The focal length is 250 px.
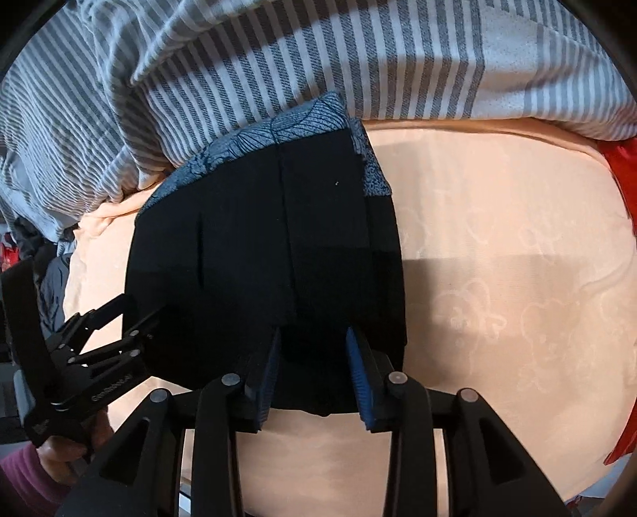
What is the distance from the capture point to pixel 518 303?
0.142 m

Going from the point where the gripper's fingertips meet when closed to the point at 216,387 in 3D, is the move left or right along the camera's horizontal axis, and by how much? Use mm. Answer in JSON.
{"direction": "left", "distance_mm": 34}

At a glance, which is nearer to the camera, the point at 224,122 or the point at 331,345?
the point at 331,345

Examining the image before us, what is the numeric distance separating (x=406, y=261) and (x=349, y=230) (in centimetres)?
8.1

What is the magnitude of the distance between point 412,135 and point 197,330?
24.3 cm

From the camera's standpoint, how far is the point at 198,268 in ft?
0.486

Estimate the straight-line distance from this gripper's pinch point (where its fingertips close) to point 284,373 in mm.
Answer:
29

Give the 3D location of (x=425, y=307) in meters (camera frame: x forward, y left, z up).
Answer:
(0.170, -0.083, -0.028)

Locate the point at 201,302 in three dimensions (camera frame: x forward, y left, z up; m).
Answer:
(0.147, 0.074, -0.022)

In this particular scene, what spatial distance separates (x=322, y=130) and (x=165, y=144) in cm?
21.9

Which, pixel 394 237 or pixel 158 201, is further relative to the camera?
pixel 158 201

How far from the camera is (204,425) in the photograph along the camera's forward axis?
0.054 m

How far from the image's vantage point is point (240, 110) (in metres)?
0.183

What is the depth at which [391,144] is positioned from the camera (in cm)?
19.8

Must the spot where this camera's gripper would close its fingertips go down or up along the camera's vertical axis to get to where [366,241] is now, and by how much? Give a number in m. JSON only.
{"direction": "up", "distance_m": 0.050}

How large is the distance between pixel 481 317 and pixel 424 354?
0.174ft

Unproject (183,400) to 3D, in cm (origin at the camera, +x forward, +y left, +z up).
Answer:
(6.9, 4.7, -4.7)

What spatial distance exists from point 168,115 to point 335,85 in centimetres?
17.0

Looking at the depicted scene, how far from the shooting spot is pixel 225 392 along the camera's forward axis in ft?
0.228

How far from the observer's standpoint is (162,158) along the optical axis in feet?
0.818

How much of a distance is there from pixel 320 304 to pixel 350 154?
8.1 centimetres

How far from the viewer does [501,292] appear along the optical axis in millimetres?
150

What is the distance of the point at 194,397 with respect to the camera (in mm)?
72

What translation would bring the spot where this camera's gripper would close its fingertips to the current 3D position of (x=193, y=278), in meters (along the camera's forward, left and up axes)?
(0.021, 0.082, 0.030)
